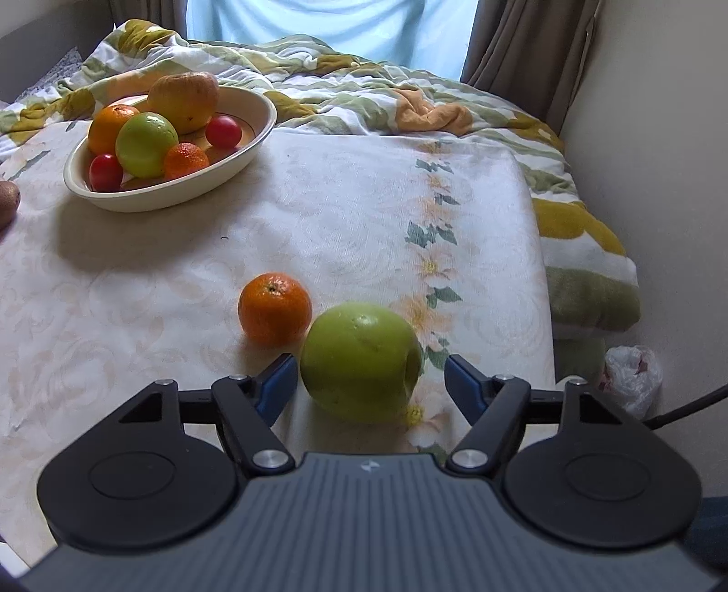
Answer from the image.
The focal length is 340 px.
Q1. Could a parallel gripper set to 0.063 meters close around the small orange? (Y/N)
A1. Y

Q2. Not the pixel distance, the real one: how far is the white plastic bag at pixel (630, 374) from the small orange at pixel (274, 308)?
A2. 0.656 meters

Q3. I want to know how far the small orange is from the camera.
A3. 0.150 meters

